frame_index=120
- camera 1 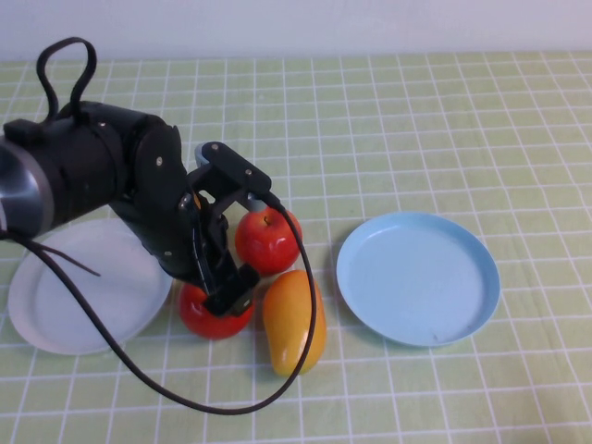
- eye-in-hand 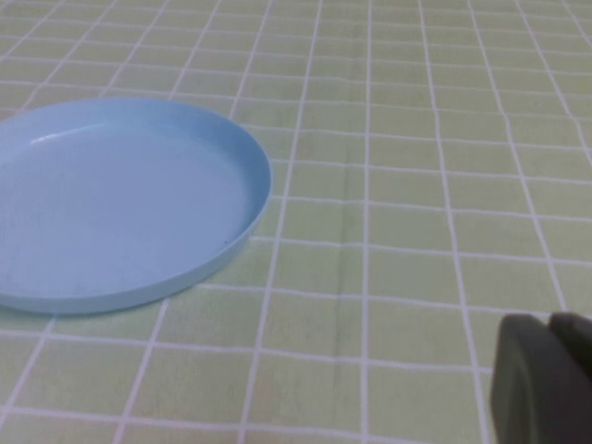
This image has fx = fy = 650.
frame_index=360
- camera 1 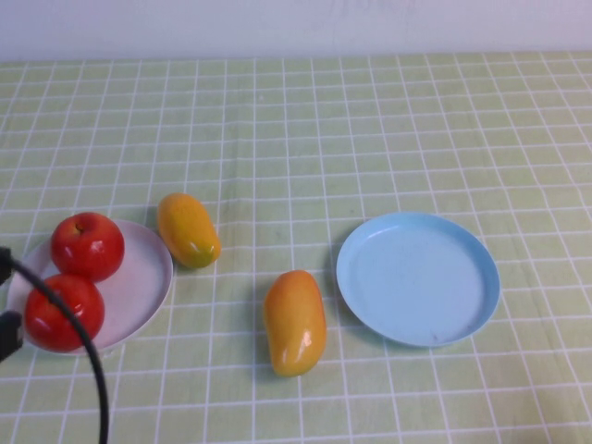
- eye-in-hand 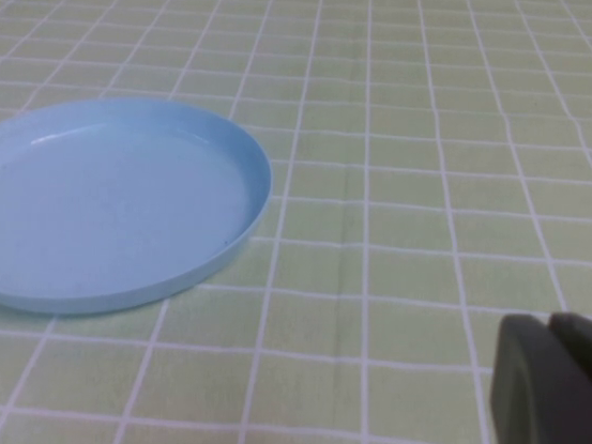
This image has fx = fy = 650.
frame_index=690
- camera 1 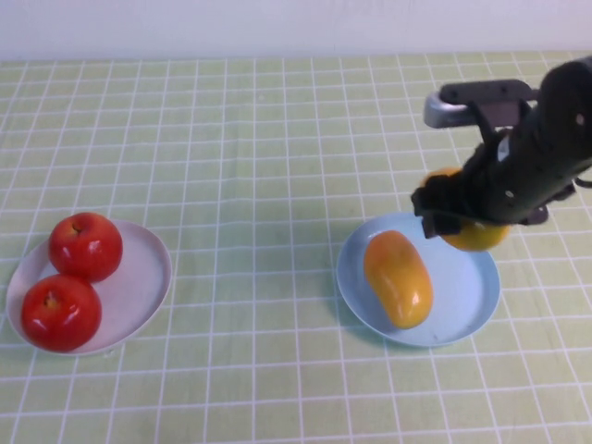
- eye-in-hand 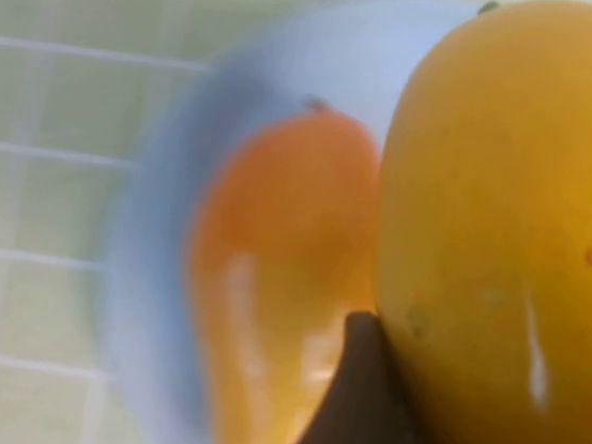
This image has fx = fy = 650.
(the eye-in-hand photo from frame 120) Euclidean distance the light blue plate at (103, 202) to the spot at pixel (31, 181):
2.0in
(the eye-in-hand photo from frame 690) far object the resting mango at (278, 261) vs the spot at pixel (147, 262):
the spot at pixel (147, 262)
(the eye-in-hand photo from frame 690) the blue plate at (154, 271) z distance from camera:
9.7in
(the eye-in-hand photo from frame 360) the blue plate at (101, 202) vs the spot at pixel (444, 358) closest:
the spot at pixel (444, 358)
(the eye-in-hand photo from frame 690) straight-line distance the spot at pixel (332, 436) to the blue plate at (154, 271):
7.2in
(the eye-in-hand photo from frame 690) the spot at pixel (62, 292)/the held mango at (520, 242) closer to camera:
the held mango at (520, 242)
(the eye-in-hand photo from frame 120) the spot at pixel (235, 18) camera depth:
24.0in
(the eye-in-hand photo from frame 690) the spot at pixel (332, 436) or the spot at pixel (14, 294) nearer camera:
the spot at pixel (332, 436)
